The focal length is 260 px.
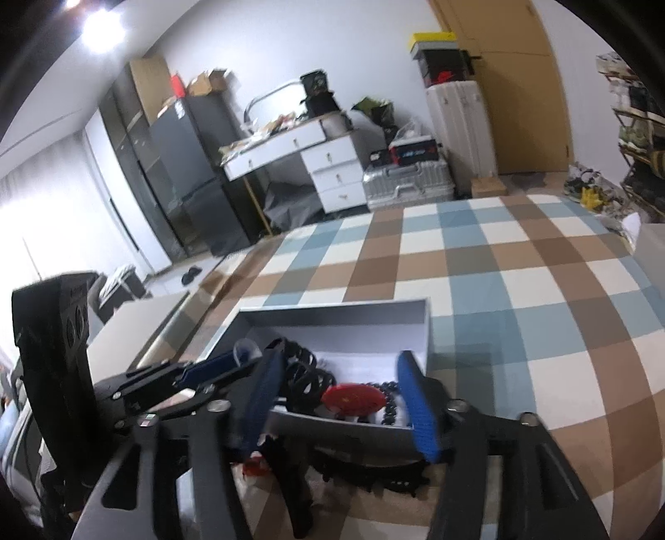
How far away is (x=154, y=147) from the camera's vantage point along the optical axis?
161.4cm

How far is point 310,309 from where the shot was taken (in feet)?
0.700

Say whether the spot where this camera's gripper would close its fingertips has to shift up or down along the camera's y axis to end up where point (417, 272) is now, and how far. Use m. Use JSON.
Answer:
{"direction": "up", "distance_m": 0.056}

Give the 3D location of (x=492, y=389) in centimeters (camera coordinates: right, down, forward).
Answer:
(11.7, 7.7, 16.1)

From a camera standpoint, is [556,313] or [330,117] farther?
[330,117]

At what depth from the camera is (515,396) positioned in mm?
147

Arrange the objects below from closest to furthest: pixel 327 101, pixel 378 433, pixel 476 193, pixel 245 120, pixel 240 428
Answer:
pixel 240 428
pixel 378 433
pixel 476 193
pixel 327 101
pixel 245 120

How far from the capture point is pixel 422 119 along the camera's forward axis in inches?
58.09

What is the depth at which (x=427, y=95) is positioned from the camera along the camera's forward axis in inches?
48.61

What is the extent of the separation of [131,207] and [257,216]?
1.686 metres

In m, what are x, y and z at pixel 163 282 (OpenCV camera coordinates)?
(-2.011, -0.072, 2.405)

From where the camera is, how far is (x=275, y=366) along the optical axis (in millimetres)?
108

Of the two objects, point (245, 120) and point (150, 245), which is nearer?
point (245, 120)

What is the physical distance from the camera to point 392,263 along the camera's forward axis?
34.3cm

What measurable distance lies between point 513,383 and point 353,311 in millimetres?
143

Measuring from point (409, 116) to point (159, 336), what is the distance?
1916 mm

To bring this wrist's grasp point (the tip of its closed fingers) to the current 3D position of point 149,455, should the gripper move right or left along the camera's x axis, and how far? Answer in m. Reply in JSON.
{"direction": "left", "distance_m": 0.056}

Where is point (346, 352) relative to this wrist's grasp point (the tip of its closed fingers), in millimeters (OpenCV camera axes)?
(5, 22, 104)

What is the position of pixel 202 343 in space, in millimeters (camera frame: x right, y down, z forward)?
(-206, 83, 338)

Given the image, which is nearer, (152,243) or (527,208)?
(527,208)

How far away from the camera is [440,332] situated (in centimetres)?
22.4

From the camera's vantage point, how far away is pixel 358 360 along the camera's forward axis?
22.9cm

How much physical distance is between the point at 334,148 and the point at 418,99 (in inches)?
29.61

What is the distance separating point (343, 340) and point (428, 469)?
5.18 inches

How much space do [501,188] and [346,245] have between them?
1097 millimetres

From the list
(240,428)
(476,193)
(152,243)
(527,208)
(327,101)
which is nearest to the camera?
(240,428)

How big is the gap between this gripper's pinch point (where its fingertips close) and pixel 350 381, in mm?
96
